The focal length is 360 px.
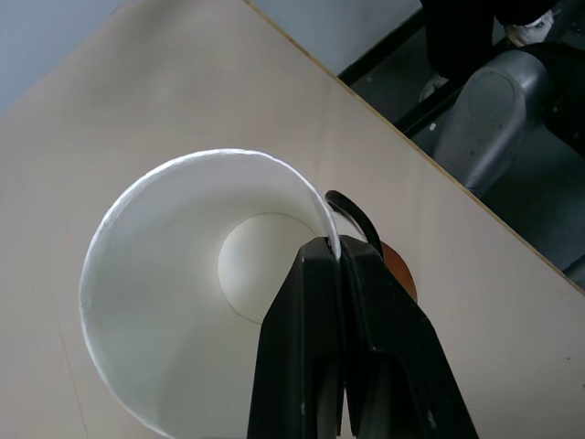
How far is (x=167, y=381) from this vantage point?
90mm

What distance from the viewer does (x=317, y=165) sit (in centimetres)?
32.7

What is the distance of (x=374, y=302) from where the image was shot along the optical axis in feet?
0.212

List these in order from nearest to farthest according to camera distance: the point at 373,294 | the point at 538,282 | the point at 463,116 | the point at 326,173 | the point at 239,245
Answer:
1. the point at 373,294
2. the point at 239,245
3. the point at 538,282
4. the point at 326,173
5. the point at 463,116

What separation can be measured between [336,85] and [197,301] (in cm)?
27.7

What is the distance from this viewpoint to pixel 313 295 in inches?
2.62

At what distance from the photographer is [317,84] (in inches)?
13.91

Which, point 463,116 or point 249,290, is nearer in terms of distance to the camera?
point 249,290

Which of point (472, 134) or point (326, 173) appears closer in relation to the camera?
point (326, 173)

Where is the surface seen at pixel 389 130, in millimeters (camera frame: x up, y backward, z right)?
(80, -314, 85)

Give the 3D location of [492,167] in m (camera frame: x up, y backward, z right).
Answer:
(0.066, -0.435, 0.243)

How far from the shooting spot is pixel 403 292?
0.067 m

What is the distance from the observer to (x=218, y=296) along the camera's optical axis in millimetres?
149

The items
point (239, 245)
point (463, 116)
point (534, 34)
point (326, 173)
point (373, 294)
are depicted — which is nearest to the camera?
point (373, 294)

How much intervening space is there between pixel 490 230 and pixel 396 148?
100mm

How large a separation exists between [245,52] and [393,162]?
0.712 ft

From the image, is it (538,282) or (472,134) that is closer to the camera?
(538,282)

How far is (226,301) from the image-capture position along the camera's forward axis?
0.496 feet

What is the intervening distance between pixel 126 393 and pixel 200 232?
6.2 cm

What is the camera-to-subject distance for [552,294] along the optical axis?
0.238 meters

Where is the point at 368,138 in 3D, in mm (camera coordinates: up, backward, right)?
(73, -318, 67)

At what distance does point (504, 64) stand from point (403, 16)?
83.8cm
